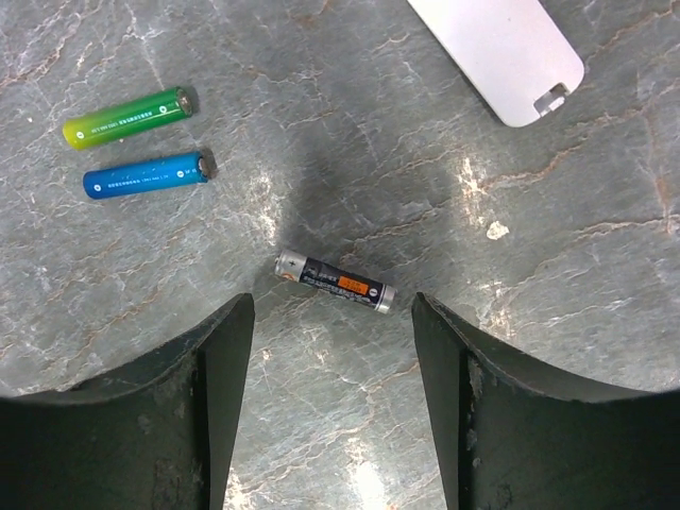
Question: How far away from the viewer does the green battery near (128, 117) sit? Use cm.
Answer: 13.4cm

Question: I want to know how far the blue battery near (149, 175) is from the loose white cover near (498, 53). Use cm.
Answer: 11.7cm

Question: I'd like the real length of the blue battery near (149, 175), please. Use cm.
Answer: 4.6cm

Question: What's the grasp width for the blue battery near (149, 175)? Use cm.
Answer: 1.0cm

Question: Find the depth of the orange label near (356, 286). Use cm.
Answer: 14.6cm

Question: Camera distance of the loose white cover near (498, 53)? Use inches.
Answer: 4.8in

